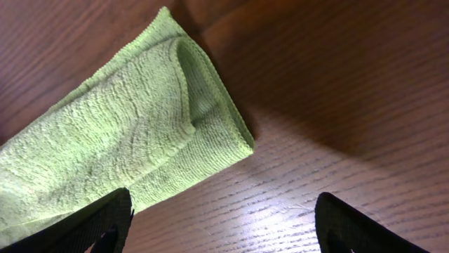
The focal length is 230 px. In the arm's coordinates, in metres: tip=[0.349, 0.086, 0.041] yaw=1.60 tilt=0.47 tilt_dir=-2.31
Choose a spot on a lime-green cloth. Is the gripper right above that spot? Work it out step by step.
Lime-green cloth: pixel (144, 131)
Going straight down, the gripper lands at: (250, 173)
Gap right in the image ~ -0.065 m
Gap up in the image ~ 0.026 m
Image right, in the arm's axes = (cos(yaw), sin(yaw)) = (cos(1.60), sin(1.60)) = (-0.029, 1.000)
Image up, in the arm's axes = (-sin(yaw), cos(yaw)) = (-1.000, -0.029)
Move = gap right * image right + gap up * image up = -0.065 * (-0.029, 1.000) + 0.026 * (-1.000, -0.029) = (-0.024, -0.066) m
Goal = tip + move = (0.349, 0.086) + (-0.024, -0.066) = (0.325, 0.020) m
Distance to move = sqrt((-0.024)**2 + (-0.066)**2) = 0.070 m
Lined up (within 0.02 m)? 0.070 >= 0.02, so no
